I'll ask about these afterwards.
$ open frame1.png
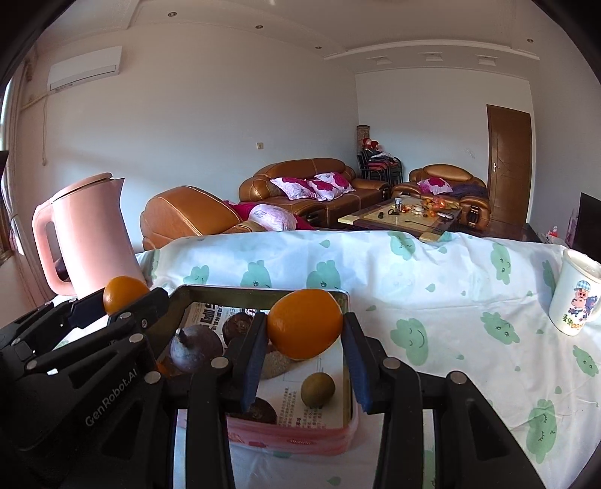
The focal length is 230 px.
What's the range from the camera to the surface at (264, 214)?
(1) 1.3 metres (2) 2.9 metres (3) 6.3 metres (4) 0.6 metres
(1) 1.3 metres

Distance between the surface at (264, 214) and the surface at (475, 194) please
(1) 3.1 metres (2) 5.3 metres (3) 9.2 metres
(1) 3.1 metres

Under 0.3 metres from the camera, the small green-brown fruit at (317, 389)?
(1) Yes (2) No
(1) Yes

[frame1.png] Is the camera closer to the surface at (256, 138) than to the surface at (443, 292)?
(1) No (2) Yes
(1) No

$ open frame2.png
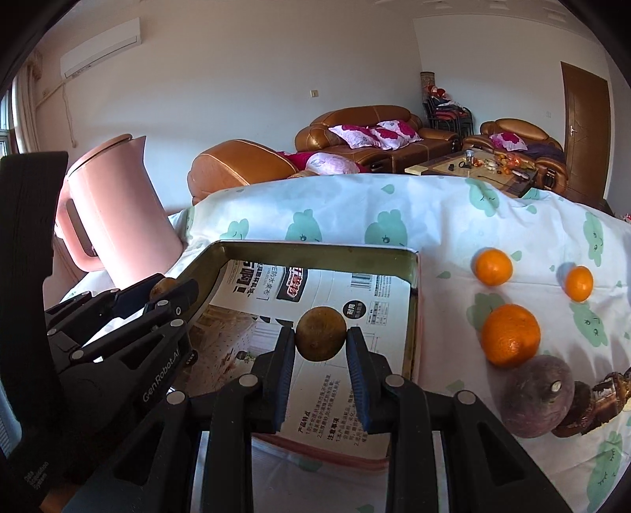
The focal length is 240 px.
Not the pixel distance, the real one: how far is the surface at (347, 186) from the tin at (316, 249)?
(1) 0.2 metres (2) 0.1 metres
(2) 0.1 metres

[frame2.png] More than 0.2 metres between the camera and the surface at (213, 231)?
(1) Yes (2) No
(1) Yes

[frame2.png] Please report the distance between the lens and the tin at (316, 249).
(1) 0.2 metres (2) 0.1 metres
(1) 0.2 metres

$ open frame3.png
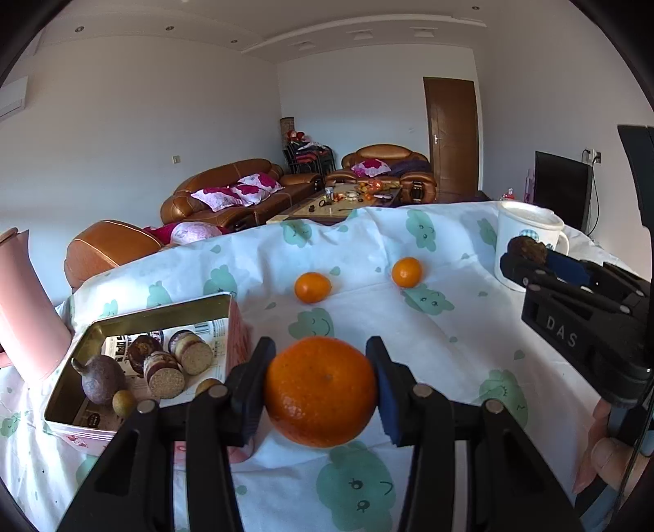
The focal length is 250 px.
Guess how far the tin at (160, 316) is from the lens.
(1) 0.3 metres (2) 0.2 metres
(2) 0.2 metres

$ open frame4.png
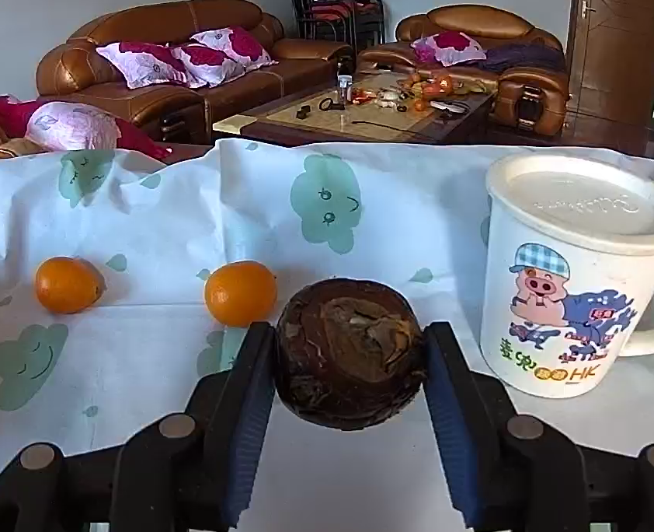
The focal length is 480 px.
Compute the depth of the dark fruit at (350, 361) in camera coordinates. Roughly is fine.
0.1 metres

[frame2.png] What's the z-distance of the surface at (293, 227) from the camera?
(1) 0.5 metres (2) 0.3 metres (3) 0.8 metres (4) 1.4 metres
(2) 0.3 metres

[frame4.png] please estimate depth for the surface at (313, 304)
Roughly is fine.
0.1 metres

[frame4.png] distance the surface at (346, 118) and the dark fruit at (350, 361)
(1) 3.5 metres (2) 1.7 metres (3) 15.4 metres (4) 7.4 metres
(2) 1.7 metres

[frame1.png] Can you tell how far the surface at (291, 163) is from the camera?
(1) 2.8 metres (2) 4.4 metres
(1) 2.8 metres

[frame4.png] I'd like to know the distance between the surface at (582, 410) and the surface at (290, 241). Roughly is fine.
0.2 metres

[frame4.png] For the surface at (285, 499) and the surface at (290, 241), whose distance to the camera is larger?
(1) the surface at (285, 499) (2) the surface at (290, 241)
(2) the surface at (290, 241)

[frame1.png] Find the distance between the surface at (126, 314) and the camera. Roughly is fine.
0.1 metres

